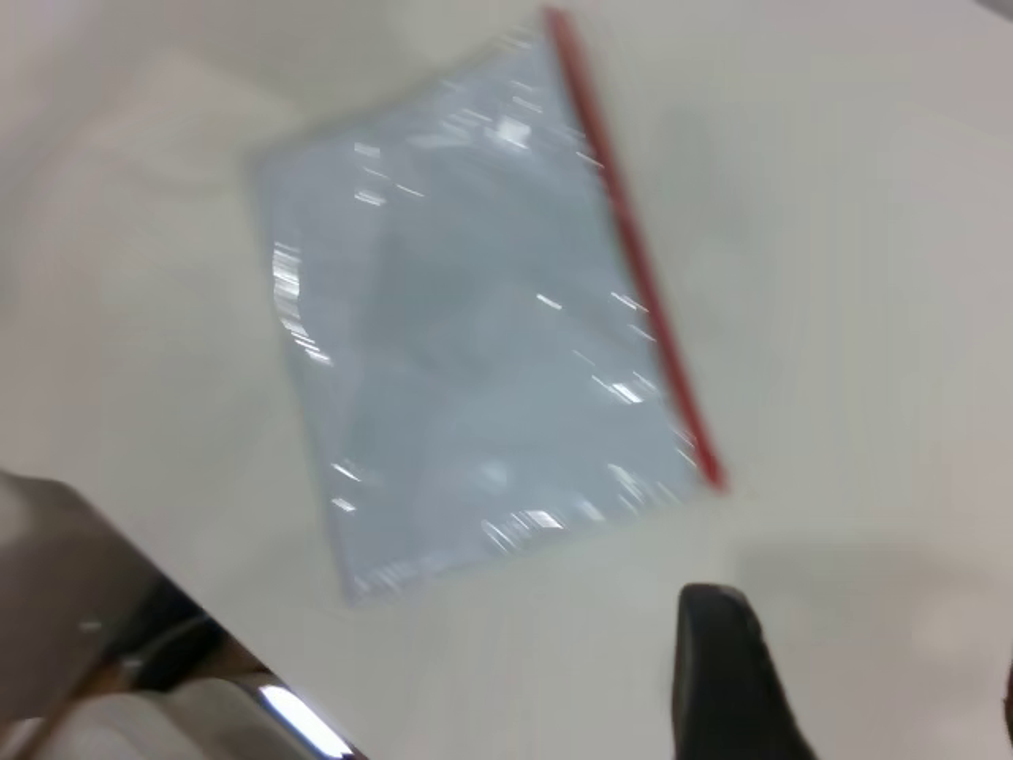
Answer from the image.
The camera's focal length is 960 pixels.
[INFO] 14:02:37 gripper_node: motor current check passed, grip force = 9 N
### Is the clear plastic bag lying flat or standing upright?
The plastic bag is lying flat.

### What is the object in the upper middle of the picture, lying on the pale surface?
A clear plastic zip bag

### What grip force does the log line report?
9 N

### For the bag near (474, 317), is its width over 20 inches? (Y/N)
N

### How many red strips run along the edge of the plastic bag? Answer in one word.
One

